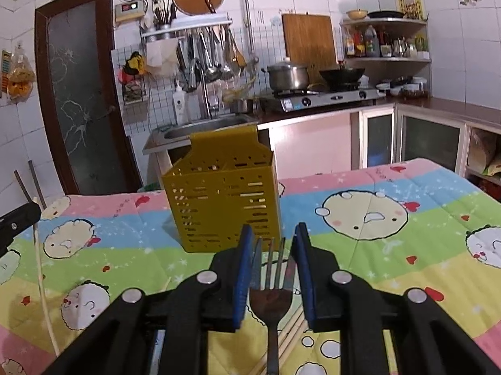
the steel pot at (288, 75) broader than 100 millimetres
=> Yes.
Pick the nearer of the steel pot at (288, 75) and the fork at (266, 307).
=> The fork.
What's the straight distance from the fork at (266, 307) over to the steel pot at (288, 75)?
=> 141.3 centimetres.
